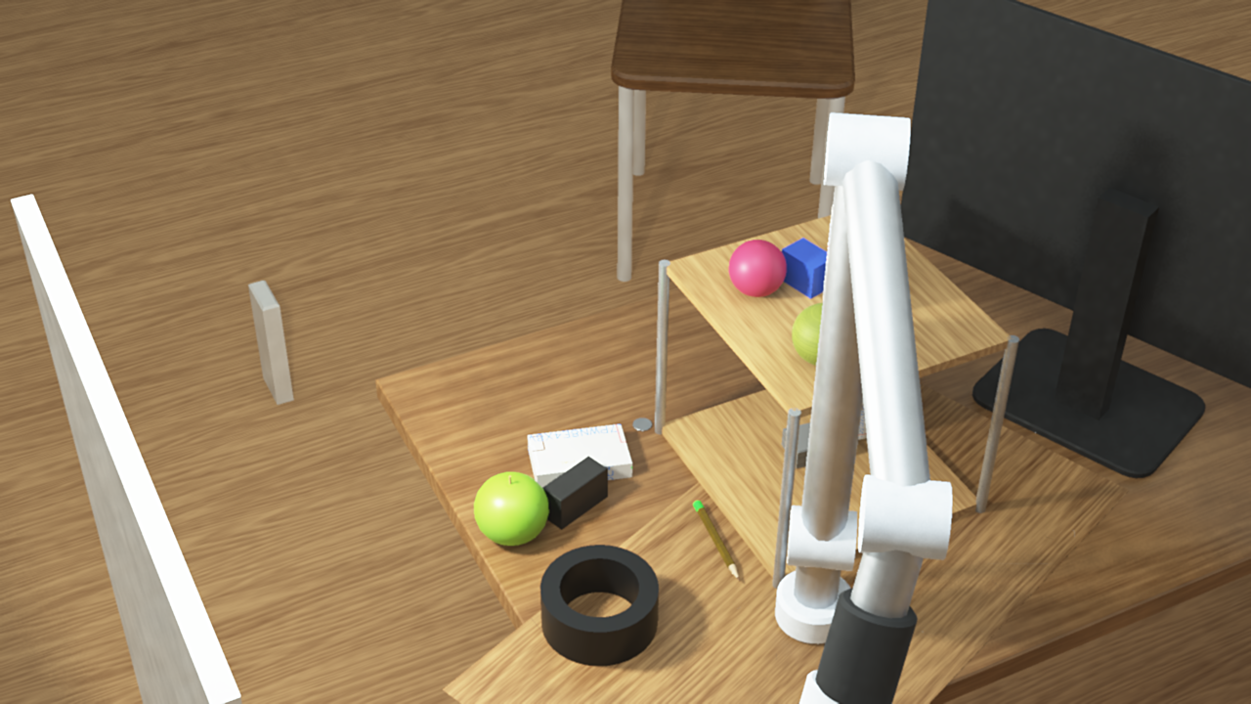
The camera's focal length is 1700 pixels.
Prompt: How much distance separates the camera from the box at (578, 447) (m)?
Response: That's 1.81 m.

Prompt: What distance separates the pencil at (715, 538) from the camera (m)?
Response: 1.73 m, roughly.

Prompt: Checking: how far is the ball at (757, 268) from my camera right now (m)?
Response: It's roughly 1.64 m from the lens.

Prompt: please estimate depth for pixel (1116, 442)
(in m)
Response: Somewhere near 1.84 m.

Prompt: Distance from camera to pixel (469, 654) minus distance to pixel (1015, 403): what is it (m)?
Response: I'd say 0.69 m.

